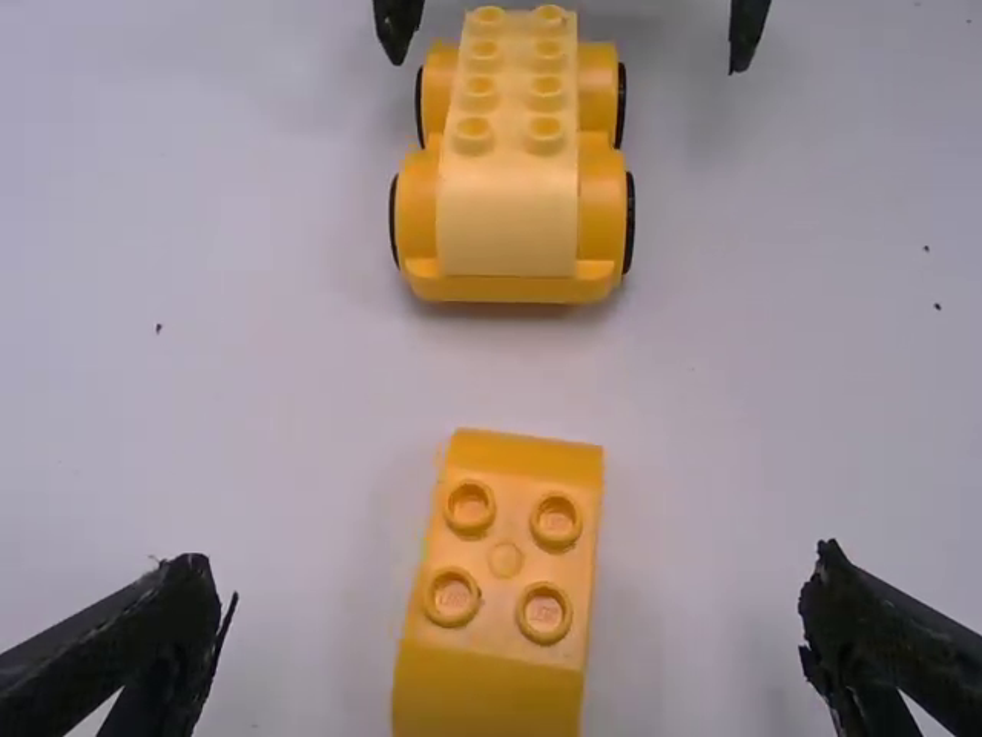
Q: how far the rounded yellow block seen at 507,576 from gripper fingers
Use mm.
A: The gap is 6 mm.
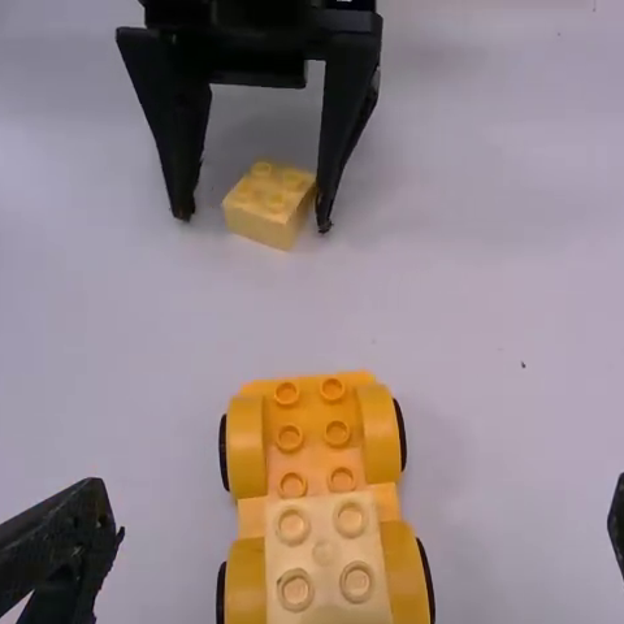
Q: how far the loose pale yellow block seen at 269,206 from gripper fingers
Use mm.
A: The gap is 166 mm.
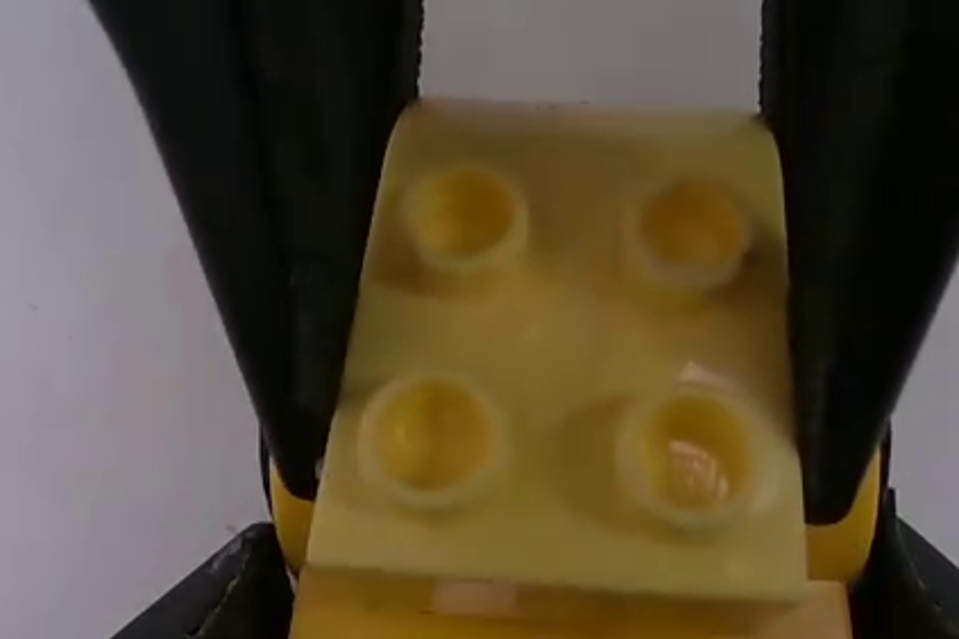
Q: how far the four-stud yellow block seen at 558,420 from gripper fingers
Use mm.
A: The gap is 38 mm.
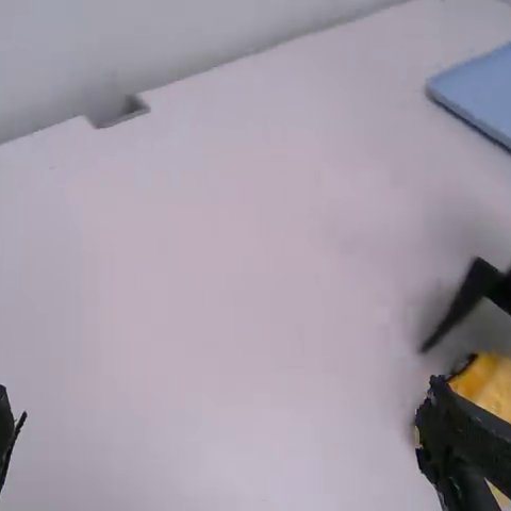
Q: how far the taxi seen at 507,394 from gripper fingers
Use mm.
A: The gap is 261 mm.
